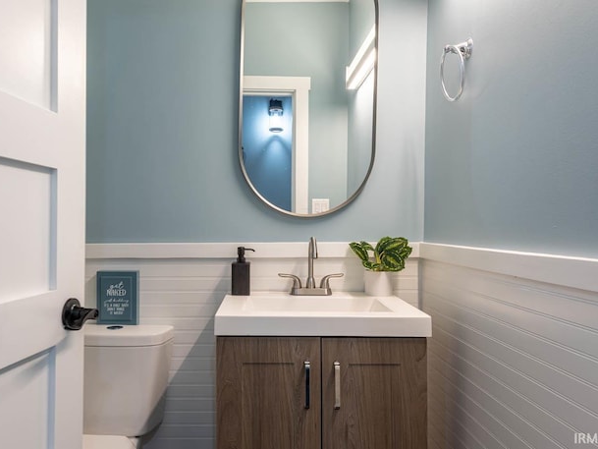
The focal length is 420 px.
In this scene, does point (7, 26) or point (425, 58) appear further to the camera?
point (425, 58)

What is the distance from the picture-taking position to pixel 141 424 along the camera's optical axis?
138 centimetres

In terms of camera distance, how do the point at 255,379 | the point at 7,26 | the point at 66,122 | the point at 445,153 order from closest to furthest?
1. the point at 7,26
2. the point at 66,122
3. the point at 255,379
4. the point at 445,153

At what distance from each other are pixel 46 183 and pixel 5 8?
0.31 meters

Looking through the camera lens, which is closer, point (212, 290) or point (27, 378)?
point (27, 378)

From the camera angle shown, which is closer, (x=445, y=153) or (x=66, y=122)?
(x=66, y=122)

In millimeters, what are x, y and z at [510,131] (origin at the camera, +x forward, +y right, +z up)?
(1021, 516, 228)

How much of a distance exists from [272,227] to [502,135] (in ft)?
2.77

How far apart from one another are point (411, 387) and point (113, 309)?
107 centimetres

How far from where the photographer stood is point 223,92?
1.58m

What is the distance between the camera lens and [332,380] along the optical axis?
1140 millimetres

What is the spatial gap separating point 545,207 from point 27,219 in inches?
40.2

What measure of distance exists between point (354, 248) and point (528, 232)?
677mm

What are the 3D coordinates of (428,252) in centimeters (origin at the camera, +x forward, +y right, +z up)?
(151, 47, -10)

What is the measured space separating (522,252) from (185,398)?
126cm

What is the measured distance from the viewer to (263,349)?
3.76ft

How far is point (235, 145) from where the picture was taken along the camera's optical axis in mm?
1580

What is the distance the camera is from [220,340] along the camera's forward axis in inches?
45.0

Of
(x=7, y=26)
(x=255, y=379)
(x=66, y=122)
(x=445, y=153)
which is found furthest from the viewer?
(x=445, y=153)

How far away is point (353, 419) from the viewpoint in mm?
1138

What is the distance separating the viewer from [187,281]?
62.0 inches

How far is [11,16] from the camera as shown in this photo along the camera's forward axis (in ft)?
2.35

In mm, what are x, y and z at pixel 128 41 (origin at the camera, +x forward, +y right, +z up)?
(1557, -635, 678)
